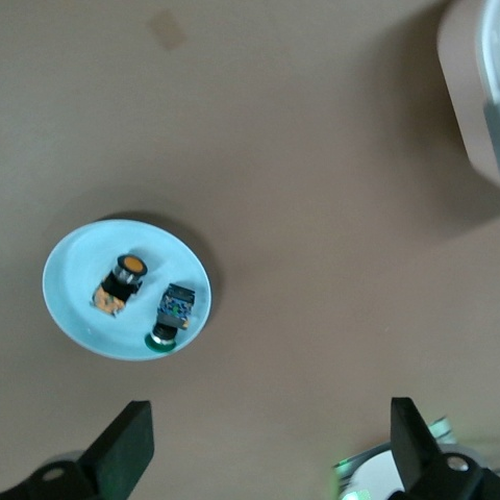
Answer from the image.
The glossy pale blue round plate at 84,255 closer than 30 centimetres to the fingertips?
no
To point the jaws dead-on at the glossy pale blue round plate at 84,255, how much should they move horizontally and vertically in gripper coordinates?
23.6 centimetres left / 3.5 centimetres up
